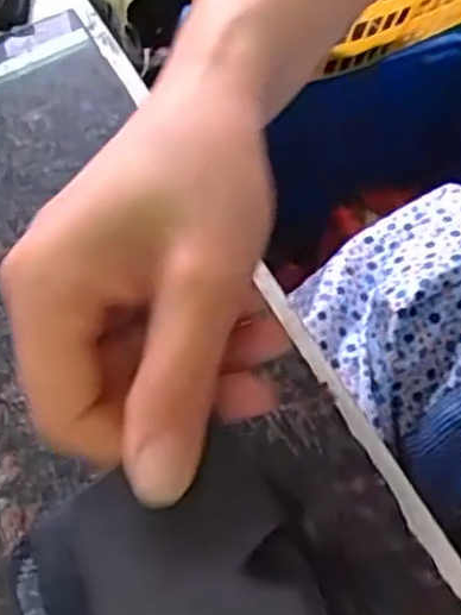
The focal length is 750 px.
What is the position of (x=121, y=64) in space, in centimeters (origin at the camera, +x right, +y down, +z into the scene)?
(-6.4, -14.3, 42.5)

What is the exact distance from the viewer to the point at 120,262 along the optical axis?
209 millimetres

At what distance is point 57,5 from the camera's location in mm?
454

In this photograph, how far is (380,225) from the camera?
19.84 inches

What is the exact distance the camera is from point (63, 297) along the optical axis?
0.667 feet

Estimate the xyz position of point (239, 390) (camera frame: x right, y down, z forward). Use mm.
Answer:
(2, 24, 237)

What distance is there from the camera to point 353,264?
19.38 inches

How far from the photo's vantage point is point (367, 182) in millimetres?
983

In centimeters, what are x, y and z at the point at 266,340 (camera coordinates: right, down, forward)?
(1.1, 0.9, 24.5)

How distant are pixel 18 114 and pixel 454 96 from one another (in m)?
0.693

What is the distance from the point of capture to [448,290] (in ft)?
1.388

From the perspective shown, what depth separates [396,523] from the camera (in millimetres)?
296

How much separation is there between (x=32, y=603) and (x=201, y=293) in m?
0.121

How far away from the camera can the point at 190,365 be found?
205 millimetres

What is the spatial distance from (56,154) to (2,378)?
0.120m
